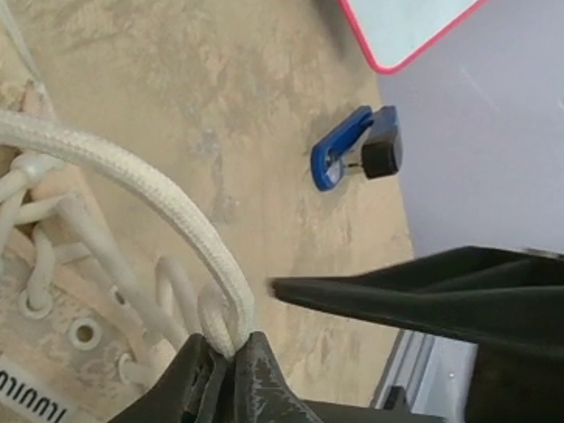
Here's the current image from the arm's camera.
> For the point at (353, 330) and the point at (543, 90), whose distance to the camera is larger?
The point at (543, 90).
> For the point at (418, 44) and the point at (438, 210), whose distance to the camera is larger?
The point at (438, 210).
> For the point at (181, 76) and the point at (476, 101), whose distance to the camera is larger?
The point at (476, 101).
> How much distance lies between the point at (269, 129) and the point at (476, 101), point to point?
~31.4 cm
> From the camera, how far is the point at (269, 129)?
About 45.6 cm from the camera.
> Distance between the point at (353, 330) and the point at (181, 76) please
Straight line: 28.9 cm.
> how far apart the point at (438, 210) and the point at (543, 90)
I'd say 16.6 cm.
